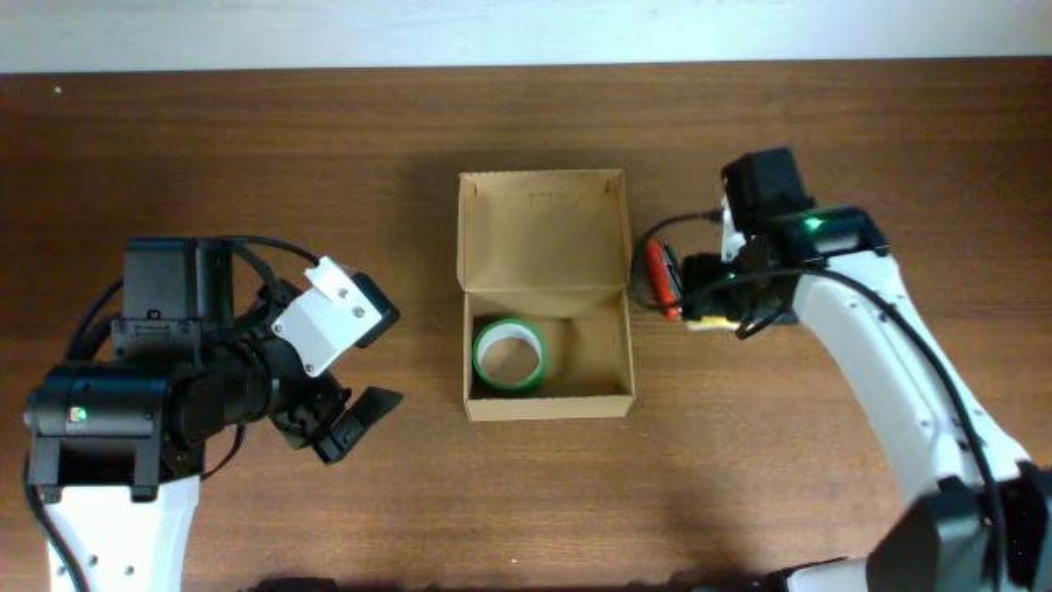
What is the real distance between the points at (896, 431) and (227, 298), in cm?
43.3
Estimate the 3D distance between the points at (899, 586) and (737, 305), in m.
0.302
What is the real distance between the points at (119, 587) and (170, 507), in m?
0.043
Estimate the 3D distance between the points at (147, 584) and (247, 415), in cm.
13.9
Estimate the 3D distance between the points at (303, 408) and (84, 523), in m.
0.185
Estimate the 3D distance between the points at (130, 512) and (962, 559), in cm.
44.6
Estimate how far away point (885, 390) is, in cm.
48.0
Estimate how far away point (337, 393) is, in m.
0.536
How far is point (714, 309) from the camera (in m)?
0.728
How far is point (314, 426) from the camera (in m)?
0.546
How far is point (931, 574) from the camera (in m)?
0.422
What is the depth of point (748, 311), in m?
0.708
